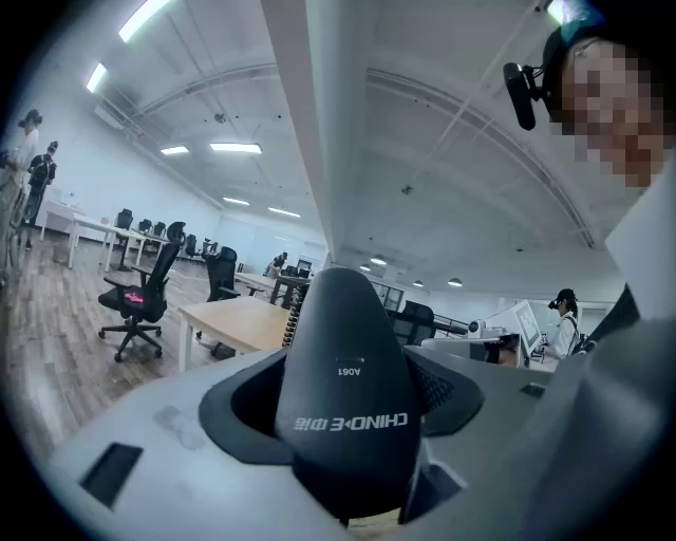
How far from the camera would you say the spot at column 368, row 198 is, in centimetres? The spot at column 368, row 198 sits about 385.8 cm away.
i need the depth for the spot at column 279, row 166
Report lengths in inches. Somewhere near 144.2 in.
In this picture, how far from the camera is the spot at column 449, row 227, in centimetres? Its depth is about 375.4 cm.
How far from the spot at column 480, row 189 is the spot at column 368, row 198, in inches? Approximately 99.7 in.
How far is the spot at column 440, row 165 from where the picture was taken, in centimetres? It's 223.6 cm away.
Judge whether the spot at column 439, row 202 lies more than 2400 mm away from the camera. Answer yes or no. yes
